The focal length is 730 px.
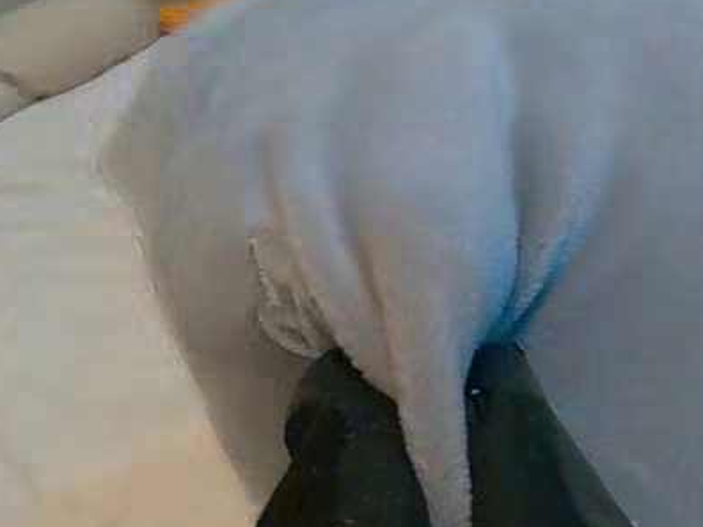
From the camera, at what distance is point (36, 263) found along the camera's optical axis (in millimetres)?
545

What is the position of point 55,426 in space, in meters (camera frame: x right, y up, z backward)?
(-0.167, -0.093, -0.404)

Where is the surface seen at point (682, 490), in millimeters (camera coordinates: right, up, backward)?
(43, -29, -89)

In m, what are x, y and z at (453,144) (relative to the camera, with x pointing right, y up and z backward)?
(0.013, 0.016, -0.096)

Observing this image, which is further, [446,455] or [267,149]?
[267,149]

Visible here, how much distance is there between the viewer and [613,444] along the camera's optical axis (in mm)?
95

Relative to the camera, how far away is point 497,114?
0.11m

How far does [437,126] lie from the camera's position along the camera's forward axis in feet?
0.33

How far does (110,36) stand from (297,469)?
887 mm

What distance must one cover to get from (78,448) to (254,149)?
1.057ft

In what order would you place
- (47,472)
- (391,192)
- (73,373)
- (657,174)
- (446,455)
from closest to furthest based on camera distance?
(446,455), (391,192), (657,174), (47,472), (73,373)

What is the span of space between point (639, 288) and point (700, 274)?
0.01 m

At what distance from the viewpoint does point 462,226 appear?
8.5 cm

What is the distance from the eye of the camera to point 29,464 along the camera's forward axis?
1.269 ft

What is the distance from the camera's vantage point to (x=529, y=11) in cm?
13.3

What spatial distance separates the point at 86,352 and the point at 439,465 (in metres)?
0.42

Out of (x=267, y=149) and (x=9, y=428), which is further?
(x=9, y=428)

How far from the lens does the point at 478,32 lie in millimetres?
125

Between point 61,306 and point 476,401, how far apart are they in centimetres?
47.2

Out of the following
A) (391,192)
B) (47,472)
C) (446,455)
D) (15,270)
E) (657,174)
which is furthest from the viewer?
(15,270)

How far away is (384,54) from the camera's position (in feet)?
0.40

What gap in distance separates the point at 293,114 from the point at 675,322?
0.216 ft

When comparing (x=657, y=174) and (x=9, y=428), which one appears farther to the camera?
(x=9, y=428)
